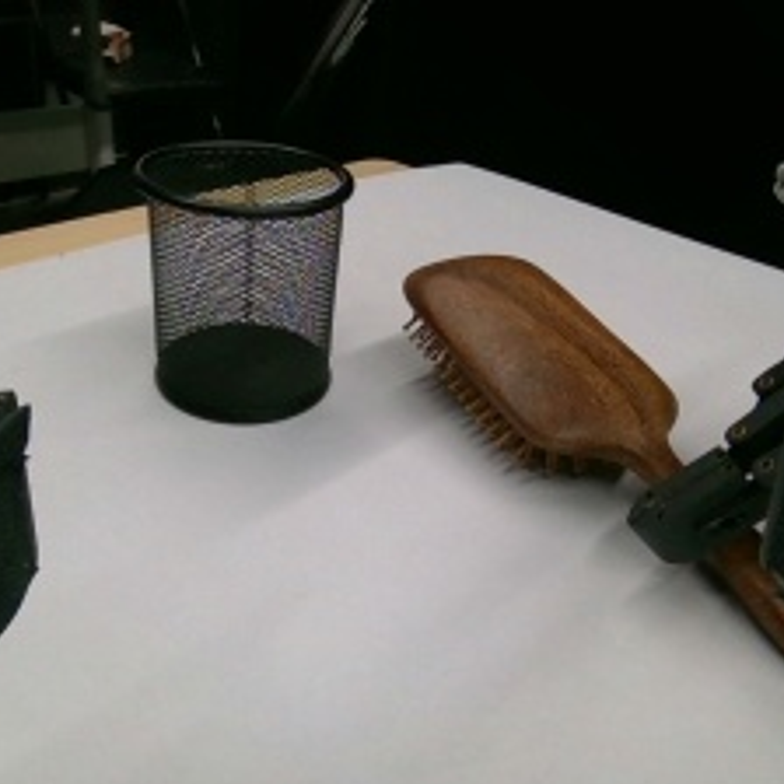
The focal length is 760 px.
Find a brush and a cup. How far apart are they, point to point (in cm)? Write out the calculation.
Brush: at (537, 358), depth ≈ 32.0 cm
Cup: at (243, 278), depth ≈ 29.7 cm
Gap across the image ≈ 12.4 cm
Depth gap = 32.0 - 29.7 = 2.3 cm
Distance = √(gap across the image² + depth gap²) = √(12.4² + 2.3²) = 12.6 cm
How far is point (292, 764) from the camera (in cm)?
20.8
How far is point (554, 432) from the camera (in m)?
0.297
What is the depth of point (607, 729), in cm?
22.6
